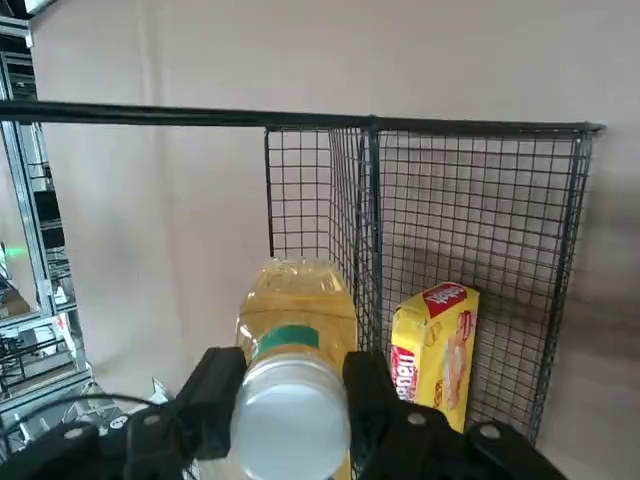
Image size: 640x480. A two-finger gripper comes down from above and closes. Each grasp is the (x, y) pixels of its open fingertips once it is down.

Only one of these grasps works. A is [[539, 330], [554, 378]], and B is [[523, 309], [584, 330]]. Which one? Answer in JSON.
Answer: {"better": "B", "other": "slips"}

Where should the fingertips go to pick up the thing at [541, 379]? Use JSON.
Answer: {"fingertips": [[535, 320], [572, 330]]}

